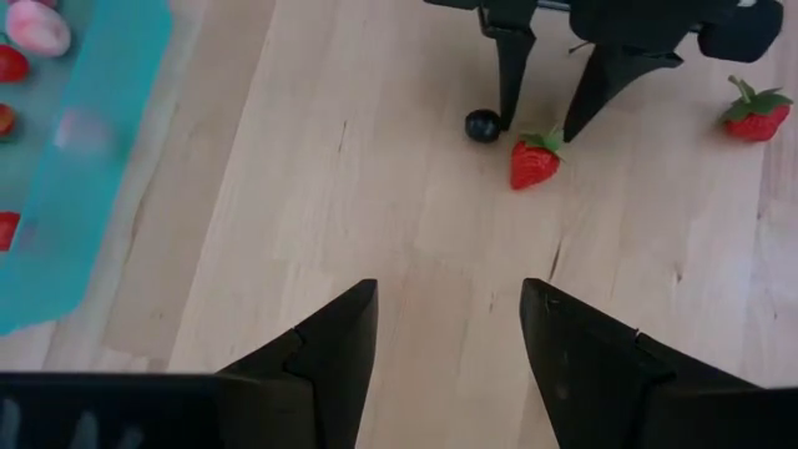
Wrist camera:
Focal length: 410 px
- From the camera's view, which side of the small dark round fruit at (483, 129) faces away from the strawberry at (754, 116), left or right, so a sideways reach there won't hit the strawberry at (754, 116)?
= left
- Tap the small dark round fruit at (483, 129) on its right side, camera view. Does the small dark round fruit at (483, 129) end up closer or farther, relative to the strawberry at (754, 116)?
= farther
